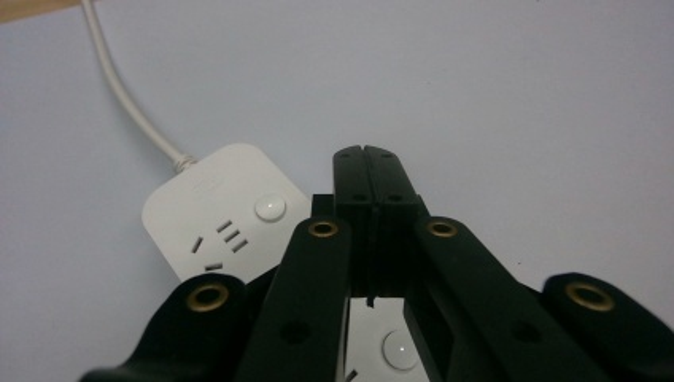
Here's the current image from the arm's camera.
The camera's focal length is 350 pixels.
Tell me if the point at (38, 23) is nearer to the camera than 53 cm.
yes
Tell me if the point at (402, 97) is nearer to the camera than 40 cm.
yes
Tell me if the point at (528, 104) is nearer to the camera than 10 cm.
no
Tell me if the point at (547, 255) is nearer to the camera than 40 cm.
yes
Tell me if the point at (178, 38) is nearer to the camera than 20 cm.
no
